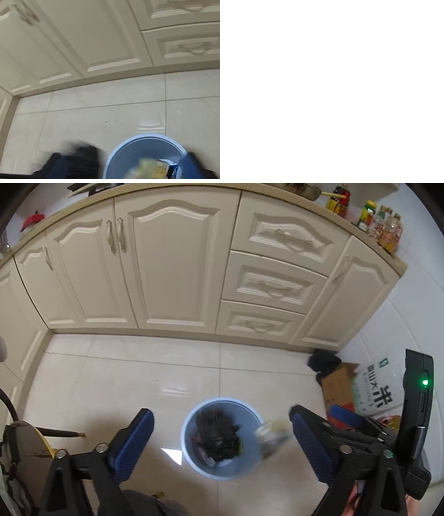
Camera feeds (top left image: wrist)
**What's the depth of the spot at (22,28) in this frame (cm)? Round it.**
approx. 66cm

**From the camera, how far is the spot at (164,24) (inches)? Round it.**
approx. 23in

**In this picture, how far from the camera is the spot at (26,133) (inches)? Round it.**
approx. 42in

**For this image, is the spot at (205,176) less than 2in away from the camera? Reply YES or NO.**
NO

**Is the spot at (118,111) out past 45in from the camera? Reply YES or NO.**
NO

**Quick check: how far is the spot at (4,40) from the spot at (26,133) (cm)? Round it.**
approx. 68cm

